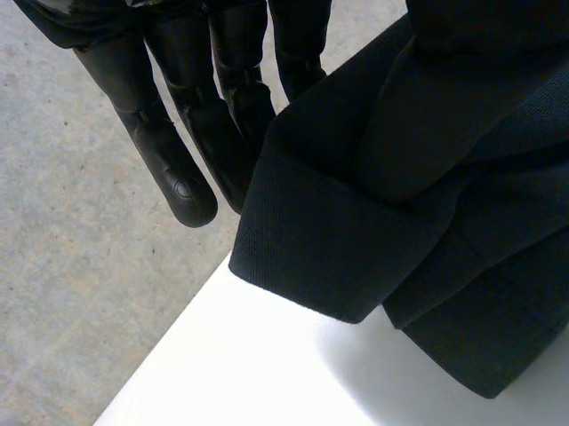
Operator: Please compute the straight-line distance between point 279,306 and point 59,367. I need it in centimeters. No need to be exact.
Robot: 43 centimeters
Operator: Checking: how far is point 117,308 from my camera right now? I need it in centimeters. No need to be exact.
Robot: 55 centimeters
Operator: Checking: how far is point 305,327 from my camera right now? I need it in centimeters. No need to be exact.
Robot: 25 centimeters
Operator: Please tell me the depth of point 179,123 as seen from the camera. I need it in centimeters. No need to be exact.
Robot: 56 centimeters
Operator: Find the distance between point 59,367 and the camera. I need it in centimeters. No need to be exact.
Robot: 52 centimeters
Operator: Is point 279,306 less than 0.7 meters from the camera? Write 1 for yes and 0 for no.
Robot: 1
